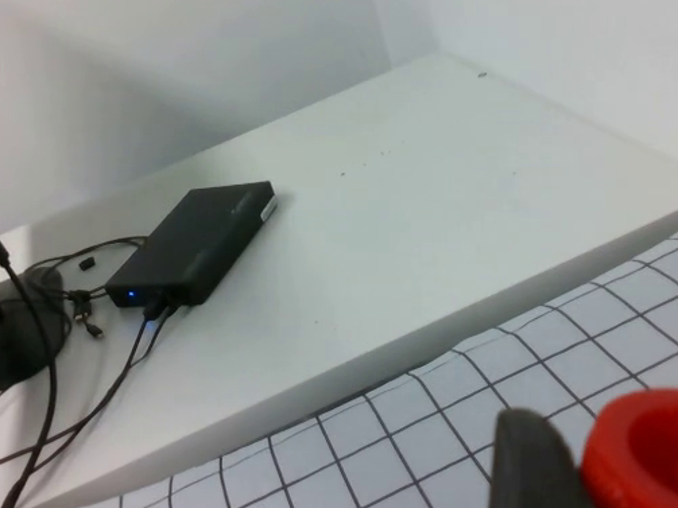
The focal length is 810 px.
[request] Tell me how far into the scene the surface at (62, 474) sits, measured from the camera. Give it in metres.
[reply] 0.637 m.
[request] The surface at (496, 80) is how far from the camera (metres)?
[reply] 1.016 m.
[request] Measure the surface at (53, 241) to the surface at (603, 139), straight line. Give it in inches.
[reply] 27.5 in.
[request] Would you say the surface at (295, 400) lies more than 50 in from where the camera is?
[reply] No.
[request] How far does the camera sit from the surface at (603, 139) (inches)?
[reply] 31.8 in.
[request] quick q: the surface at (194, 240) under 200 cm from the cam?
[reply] Yes.
